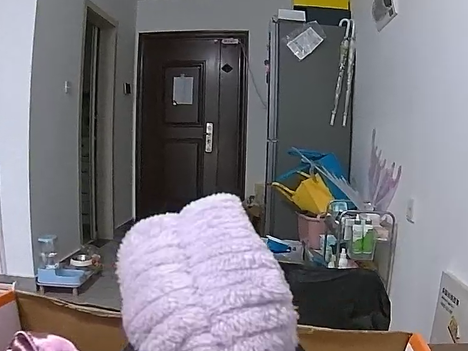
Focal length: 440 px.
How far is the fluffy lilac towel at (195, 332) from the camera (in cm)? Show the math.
Actual span ≈ 4.5 cm
Opposite edges: (133, 345), (295, 312)
Apparent span = √((295 − 133)² + (345 − 312)²) = 165 px
Depth = focal length × actual span ÷ apparent span = 440 × 4.5 ÷ 165 = 12.0 cm
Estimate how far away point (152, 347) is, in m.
0.109
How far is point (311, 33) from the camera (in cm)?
258.0
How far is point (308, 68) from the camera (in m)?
2.637
